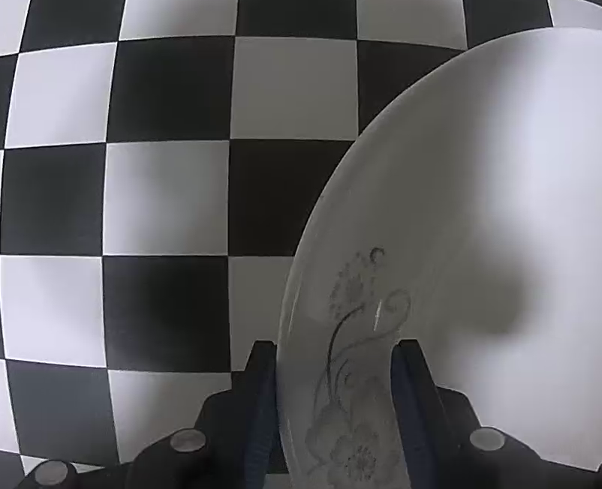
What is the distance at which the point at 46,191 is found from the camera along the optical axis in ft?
0.498

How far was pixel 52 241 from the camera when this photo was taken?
152mm

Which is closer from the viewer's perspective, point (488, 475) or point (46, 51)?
point (488, 475)

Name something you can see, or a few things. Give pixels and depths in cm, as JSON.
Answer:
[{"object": "checkered cloth", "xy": [69, 98], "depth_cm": 15.2}]

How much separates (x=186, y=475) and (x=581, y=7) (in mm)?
230

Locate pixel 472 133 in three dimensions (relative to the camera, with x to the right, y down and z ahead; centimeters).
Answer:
(4.8, -3.1, 12.0)

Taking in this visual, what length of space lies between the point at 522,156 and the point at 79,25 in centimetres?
17.0

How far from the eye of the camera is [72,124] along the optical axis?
0.498 ft

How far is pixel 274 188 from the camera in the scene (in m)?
0.156

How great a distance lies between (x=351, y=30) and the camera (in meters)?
0.157

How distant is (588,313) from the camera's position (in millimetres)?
147

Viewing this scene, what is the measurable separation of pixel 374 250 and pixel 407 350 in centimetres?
2.9

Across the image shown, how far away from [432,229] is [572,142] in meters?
0.058

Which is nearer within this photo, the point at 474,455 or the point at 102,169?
the point at 474,455

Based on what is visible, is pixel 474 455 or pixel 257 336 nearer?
pixel 474 455

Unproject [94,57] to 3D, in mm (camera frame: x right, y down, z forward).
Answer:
(-80, -70, 152)

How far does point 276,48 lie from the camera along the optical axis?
0.156 m

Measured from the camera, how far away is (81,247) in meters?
0.153
